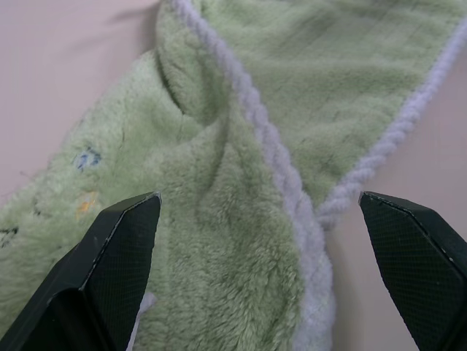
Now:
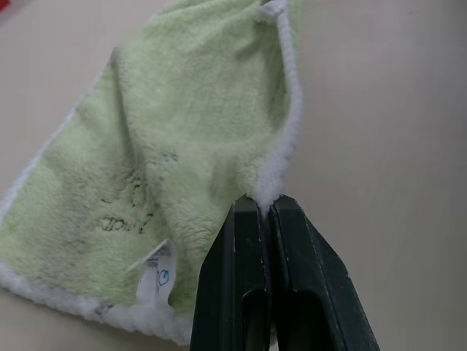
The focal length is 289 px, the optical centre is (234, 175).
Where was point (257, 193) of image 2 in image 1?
moved
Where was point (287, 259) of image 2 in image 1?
on the gripper
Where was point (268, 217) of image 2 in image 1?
on the gripper
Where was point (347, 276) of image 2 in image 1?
on the gripper
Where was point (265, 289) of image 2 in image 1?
on the gripper
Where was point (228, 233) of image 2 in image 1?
on the gripper
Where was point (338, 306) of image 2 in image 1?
on the gripper
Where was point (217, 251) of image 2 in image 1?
on the gripper
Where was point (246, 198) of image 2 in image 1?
on the gripper
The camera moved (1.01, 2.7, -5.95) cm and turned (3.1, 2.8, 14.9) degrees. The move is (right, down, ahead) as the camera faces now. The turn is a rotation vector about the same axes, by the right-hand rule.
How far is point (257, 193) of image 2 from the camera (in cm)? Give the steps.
Same point in image 1: it moved, so can't triangulate
Depth by eye ≈ 8.6 cm
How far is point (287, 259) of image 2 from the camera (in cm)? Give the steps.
Same point in image 1: it moves with the camera, so can't triangulate
Depth by eye ≈ 6.3 cm
